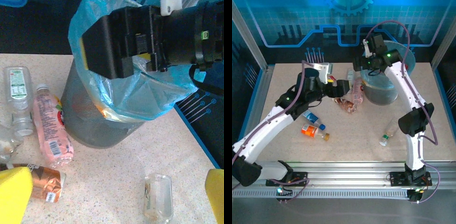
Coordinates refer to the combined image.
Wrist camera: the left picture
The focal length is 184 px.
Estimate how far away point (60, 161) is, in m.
0.377
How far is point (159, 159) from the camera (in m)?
0.567
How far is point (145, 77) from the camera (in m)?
0.262
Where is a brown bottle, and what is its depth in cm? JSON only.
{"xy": [36, 179], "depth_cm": 32.5}
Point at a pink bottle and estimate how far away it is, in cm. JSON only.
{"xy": [52, 132], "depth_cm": 39.1}
